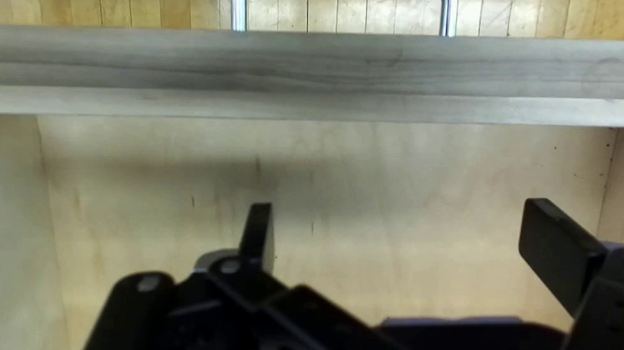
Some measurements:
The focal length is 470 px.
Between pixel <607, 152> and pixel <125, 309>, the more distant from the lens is pixel <607, 152>.
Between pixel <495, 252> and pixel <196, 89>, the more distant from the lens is pixel <495, 252>.
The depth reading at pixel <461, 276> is 12 inches.
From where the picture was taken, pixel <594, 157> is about 11 inches away.
